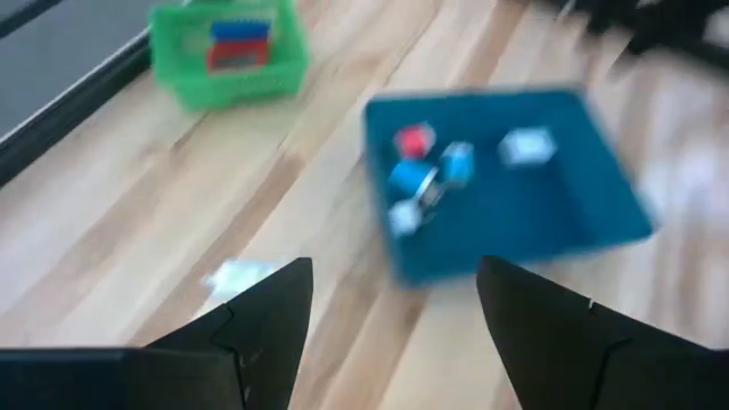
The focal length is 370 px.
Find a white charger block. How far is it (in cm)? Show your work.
Position in the image: (527, 147)
Endpoints: (526, 129), (528, 164)
Size in the image = √((528 − 526)² + (164 − 129)²) = 35 px
Physical size ≈ 4.2 cm
Distance from the camera = focal length × physical size ÷ size in the image = 370 × 4.2 ÷ 35 = 44.4 cm
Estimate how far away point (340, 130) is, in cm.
43.0
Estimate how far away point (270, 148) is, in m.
0.407
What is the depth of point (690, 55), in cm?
57.4
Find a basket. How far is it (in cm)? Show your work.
Position in the image: (206, 90)
Endpoints: (153, 60), (306, 47)
Size in the image = √((306 − 153)² + (60 − 47)²) = 154 px
Physical size ≈ 15.5 cm
Distance from the camera = focal length × physical size ÷ size in the image = 370 × 15.5 ÷ 154 = 37.2 cm
